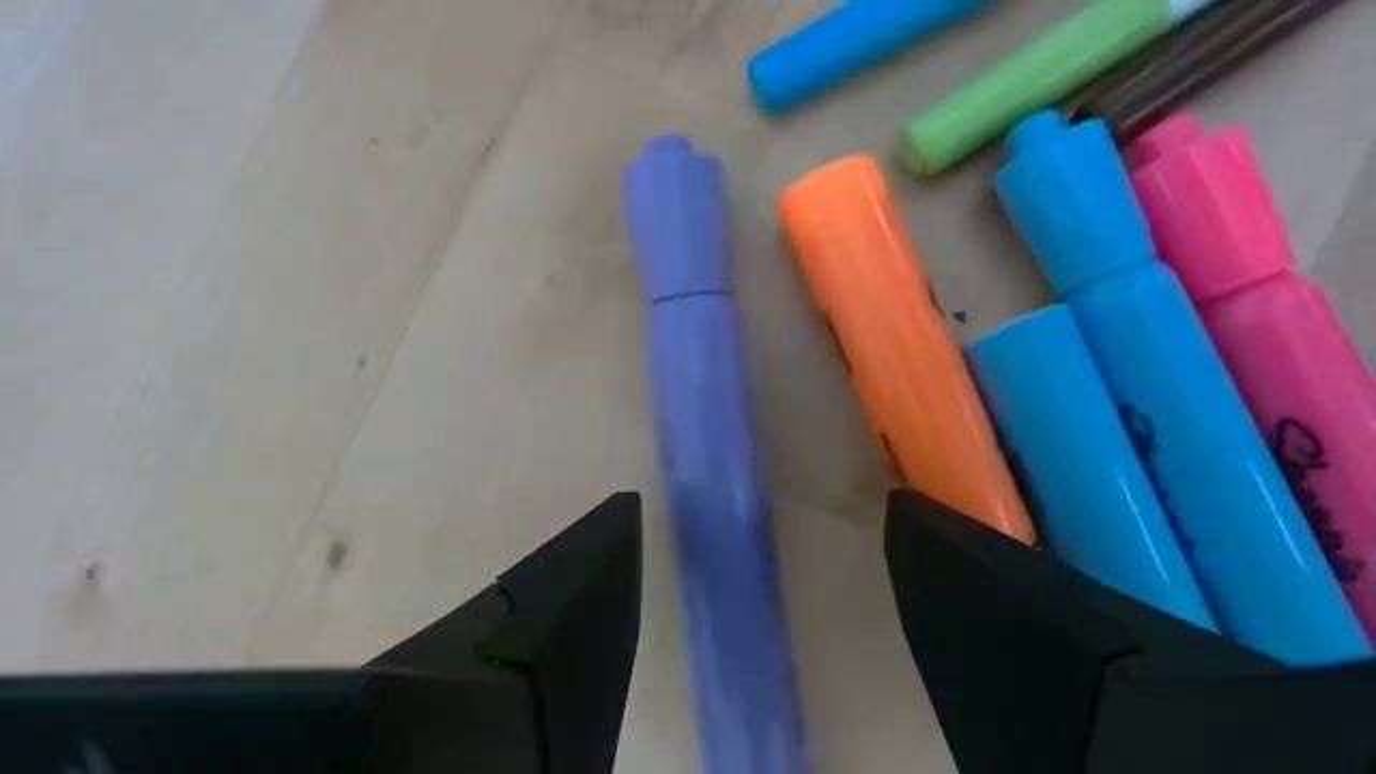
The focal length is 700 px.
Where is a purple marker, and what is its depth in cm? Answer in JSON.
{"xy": [710, 495], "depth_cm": 11.2}
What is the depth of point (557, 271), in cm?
13.2
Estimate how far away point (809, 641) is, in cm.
12.3
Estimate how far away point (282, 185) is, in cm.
13.9
